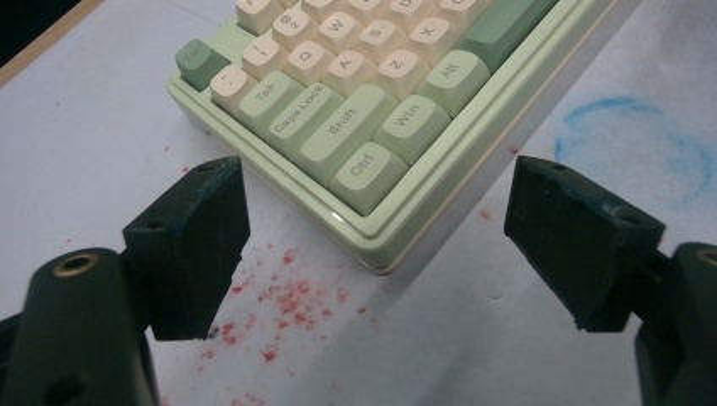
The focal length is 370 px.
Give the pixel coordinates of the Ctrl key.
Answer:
[369,178]

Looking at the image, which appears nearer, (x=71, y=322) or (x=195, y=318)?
(x=71, y=322)

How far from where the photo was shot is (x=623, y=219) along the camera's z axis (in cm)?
7.4

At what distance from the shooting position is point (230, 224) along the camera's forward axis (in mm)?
94

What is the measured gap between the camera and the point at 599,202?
79 mm

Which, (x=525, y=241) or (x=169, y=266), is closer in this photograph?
(x=169, y=266)

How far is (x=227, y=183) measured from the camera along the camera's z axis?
0.092m

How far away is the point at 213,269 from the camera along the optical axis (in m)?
0.085

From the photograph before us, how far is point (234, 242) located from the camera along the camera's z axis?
0.317 ft

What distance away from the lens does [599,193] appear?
0.274 feet

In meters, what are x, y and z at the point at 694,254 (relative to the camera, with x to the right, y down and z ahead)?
(0.064, 0.010, 0.070)

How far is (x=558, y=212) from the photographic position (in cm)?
8.8

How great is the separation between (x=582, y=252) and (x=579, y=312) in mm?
14

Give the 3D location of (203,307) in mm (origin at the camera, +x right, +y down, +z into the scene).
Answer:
(-34, 23, 80)

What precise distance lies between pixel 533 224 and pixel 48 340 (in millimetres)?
103

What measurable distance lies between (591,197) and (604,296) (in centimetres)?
2.1

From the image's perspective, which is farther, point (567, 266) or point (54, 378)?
point (567, 266)
